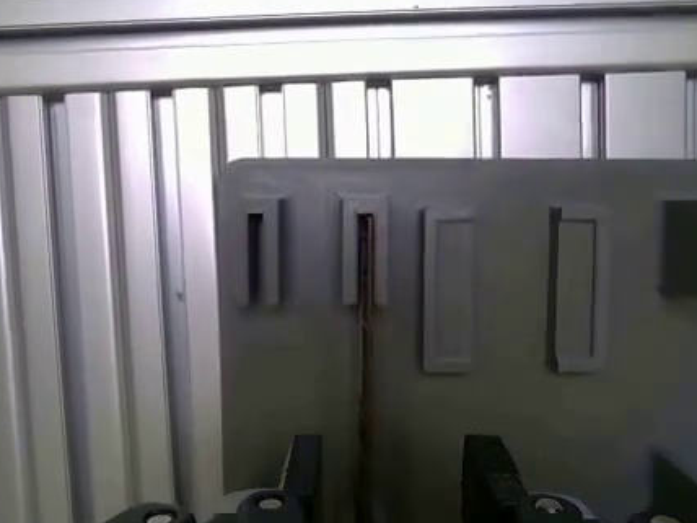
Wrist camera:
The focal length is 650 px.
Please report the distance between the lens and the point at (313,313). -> roughly 23.2 cm
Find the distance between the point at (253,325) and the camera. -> roughly 23.3 cm
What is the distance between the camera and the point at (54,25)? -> roughly 23.0 cm
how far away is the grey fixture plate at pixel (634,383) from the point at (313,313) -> roughly 12.1 cm
